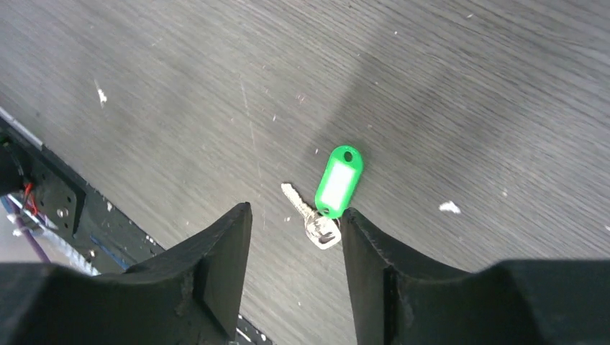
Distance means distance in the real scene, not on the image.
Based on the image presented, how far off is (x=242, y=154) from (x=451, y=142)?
0.433 ft

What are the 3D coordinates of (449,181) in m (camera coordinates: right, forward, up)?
(0.079, 0.166, -0.003)

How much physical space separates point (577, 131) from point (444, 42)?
7.1 centimetres

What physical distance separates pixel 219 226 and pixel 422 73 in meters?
0.122

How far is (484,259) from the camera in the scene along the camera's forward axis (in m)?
0.171

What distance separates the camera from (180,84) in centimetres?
22.0

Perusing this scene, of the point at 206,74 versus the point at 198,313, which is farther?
the point at 206,74

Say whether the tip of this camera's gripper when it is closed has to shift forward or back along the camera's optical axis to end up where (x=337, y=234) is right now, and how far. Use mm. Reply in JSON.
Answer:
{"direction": "forward", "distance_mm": 55}

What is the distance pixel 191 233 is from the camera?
10.46 inches

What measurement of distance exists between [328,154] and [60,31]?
0.821 feet

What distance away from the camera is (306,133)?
192 millimetres

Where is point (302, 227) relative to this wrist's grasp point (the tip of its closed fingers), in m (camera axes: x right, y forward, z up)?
(0.004, 0.066, -0.017)

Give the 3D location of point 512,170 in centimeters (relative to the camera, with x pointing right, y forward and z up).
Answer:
(10.4, 15.2, 0.3)

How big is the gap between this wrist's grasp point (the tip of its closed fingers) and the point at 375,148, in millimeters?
63

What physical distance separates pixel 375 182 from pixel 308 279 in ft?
0.306

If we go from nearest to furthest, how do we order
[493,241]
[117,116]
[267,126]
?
[493,241], [267,126], [117,116]

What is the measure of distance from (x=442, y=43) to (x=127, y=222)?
0.301 meters

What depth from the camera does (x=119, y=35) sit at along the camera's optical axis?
0.753ft

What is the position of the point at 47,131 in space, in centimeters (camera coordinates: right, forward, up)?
(-25.5, 30.9, 4.5)

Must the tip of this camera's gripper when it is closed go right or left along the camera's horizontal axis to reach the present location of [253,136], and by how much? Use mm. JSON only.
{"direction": "left", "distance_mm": 29}

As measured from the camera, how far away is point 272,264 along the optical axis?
0.238m

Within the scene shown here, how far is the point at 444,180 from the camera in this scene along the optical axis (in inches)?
6.56

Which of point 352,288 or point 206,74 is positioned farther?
point 206,74

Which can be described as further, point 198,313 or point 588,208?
point 588,208

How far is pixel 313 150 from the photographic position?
0.633ft

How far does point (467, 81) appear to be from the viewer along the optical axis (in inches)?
5.82

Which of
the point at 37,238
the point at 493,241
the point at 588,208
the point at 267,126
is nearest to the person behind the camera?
the point at 588,208
